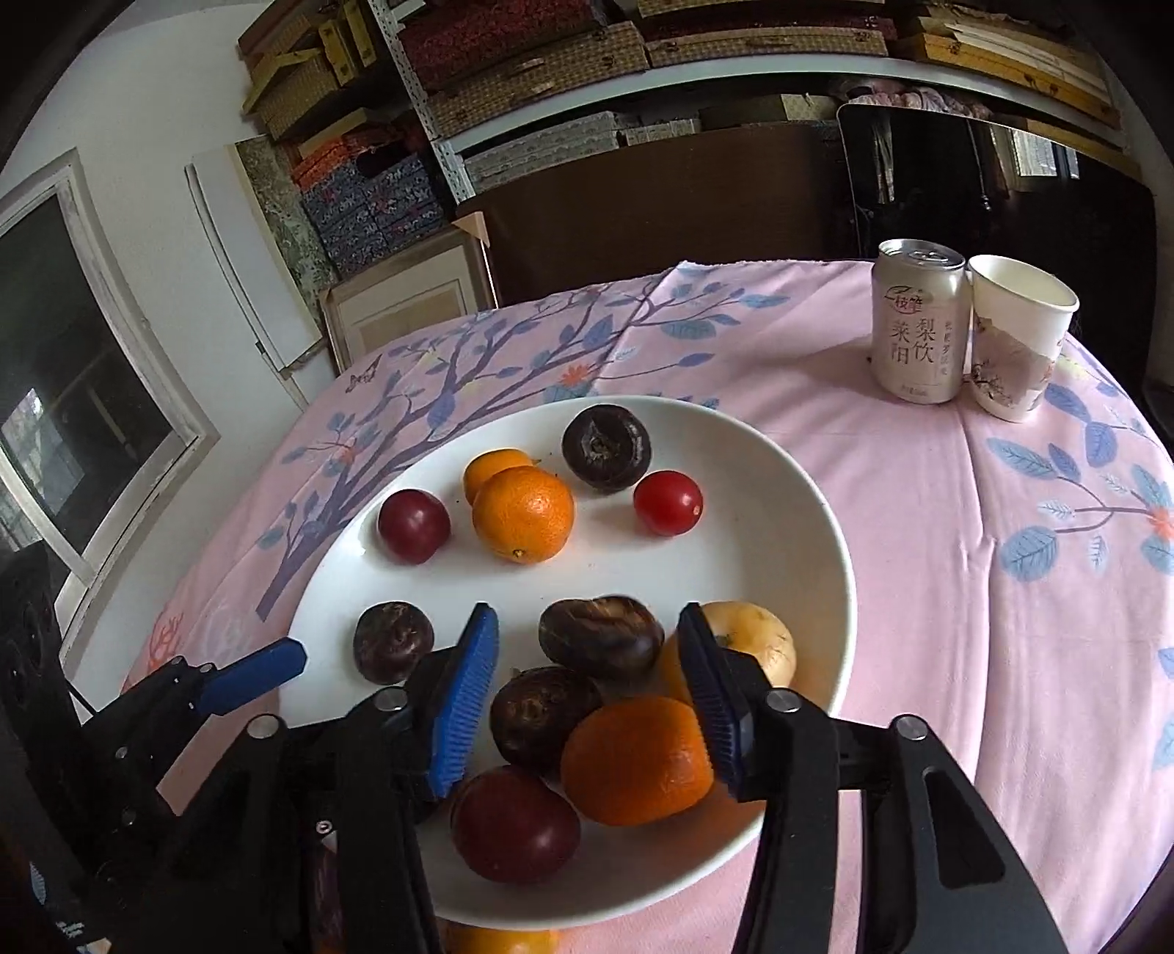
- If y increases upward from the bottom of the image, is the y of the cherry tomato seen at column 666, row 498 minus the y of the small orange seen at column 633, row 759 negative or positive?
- Positive.
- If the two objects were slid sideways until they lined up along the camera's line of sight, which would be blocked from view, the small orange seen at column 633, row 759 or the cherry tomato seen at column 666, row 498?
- The cherry tomato.
